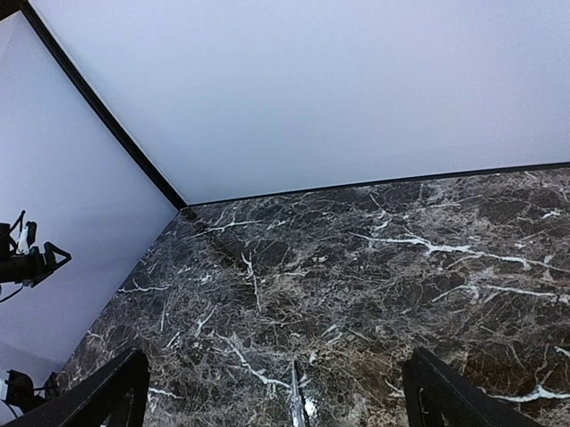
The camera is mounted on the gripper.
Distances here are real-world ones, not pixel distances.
Question: Can you measure point x=293, y=37 to point x=248, y=25?
Answer: 86 millimetres.

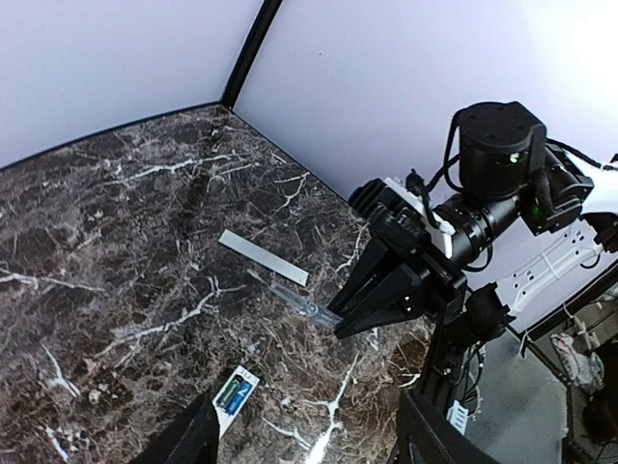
Question: Can you measure point x=352, y=34 to point x=529, y=299?
Answer: 628 millimetres.

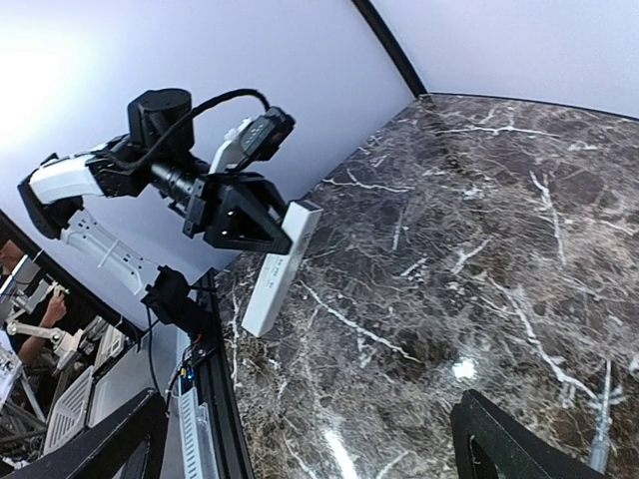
Question: Can you measure point x=401, y=449 to point x=89, y=139?
Answer: 799 millimetres.

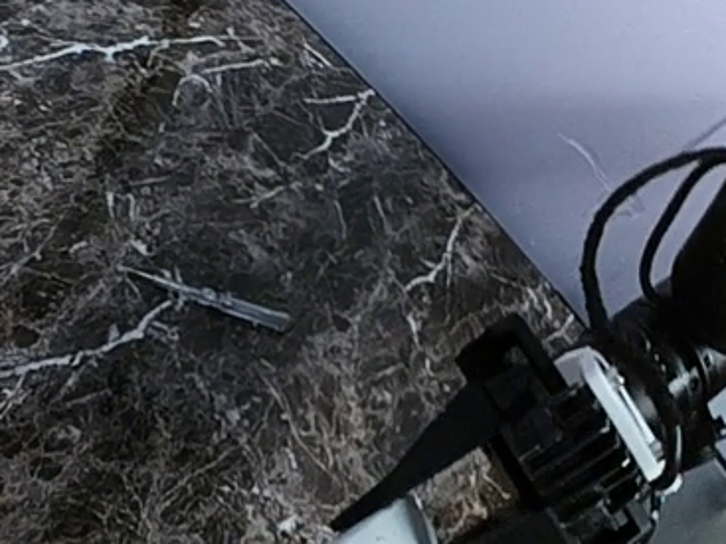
Question: Can you measure point x=119, y=275 to point x=396, y=485?
Answer: 279 millimetres.

